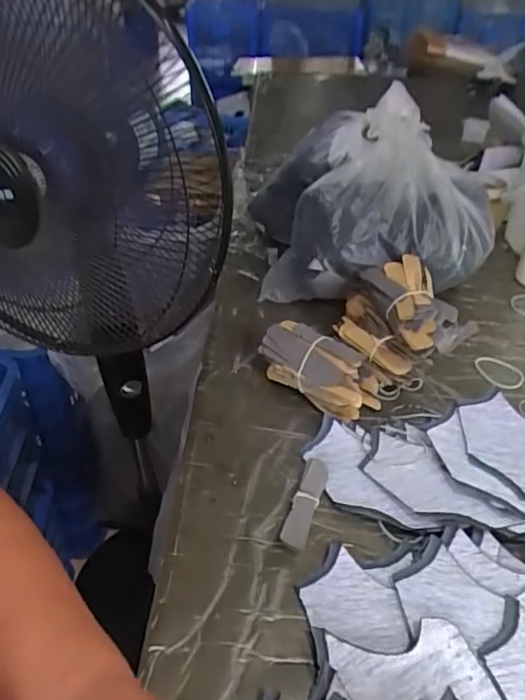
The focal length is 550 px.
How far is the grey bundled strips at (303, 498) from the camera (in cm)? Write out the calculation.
Edges: (319, 459), (289, 548)
Physical span ≈ 7.9 cm
Span in pixels = √((319 − 289)² + (548 − 459)²) = 94 px
Distance from the camera = focal length × physical span ÷ span in pixels = 550 × 7.9 ÷ 94 = 46.2 cm
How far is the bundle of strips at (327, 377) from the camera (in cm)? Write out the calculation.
Edges: (264, 335), (380, 406)
Physical span ≈ 14.3 cm
Span in pixels = √((380 − 264)² + (406 − 335)²) = 136 px
Distance from the camera = focal length × physical span ÷ span in pixels = 550 × 14.3 ÷ 136 = 57.8 cm
